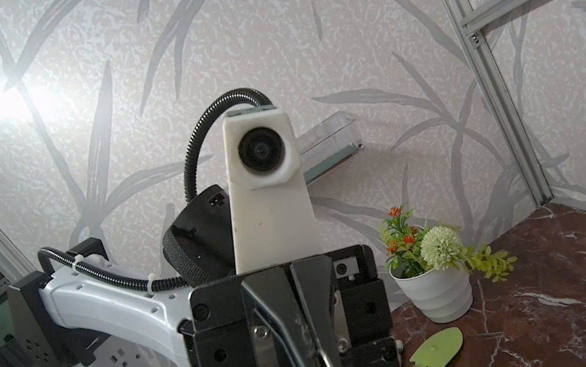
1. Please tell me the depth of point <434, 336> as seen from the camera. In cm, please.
56 cm.
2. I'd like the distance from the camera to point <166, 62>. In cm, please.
73 cm.
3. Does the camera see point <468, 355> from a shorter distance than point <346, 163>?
Yes.
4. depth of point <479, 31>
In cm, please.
68 cm.
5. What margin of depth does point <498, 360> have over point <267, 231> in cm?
26 cm.
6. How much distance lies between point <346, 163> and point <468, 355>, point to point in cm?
42 cm.
